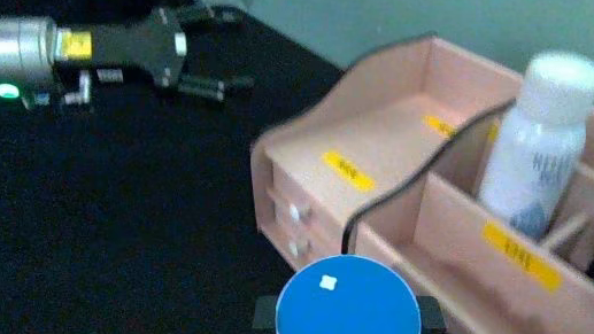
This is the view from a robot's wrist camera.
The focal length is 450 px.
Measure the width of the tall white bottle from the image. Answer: About 1.7 inches.
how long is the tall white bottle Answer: About 3.8 inches.
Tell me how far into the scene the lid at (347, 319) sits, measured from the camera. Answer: About 5.7 inches.
